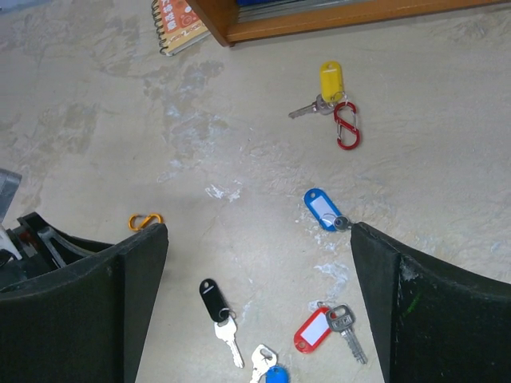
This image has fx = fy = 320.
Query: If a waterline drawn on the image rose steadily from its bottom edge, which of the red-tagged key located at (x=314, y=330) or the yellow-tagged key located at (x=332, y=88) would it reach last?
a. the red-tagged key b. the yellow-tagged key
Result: b. the yellow-tagged key
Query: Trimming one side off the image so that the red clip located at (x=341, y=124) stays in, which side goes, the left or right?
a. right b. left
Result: b. left
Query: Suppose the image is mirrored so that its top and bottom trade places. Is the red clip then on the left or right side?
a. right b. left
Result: a. right
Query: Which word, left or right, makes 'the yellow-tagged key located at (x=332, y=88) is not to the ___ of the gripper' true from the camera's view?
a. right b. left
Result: b. left
